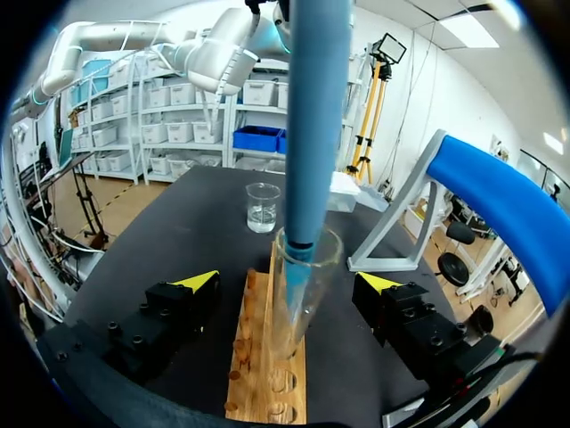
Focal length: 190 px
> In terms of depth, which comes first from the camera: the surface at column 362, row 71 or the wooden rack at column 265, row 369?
The wooden rack at column 265, row 369
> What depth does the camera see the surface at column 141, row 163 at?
Around 1.95 m
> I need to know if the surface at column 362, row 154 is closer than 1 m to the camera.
No
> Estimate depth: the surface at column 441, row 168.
Around 0.18 m
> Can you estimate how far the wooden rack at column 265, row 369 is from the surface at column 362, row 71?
Around 1.98 m
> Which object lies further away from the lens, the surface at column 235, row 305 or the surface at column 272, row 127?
The surface at column 272, row 127
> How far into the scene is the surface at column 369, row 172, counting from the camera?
Around 1.92 m
